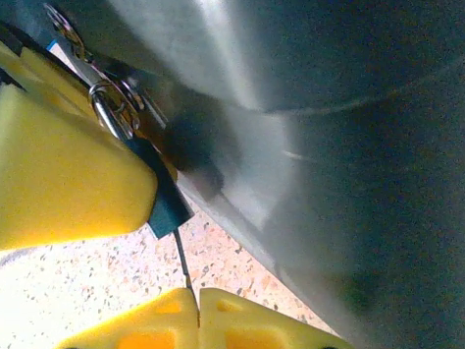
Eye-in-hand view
From the fingertips, the distance to the padlock near (144, 151) comes to 4.0 centimeters.
The distance separating the key near (184, 269) from the fingertips is 7.3 centimeters.
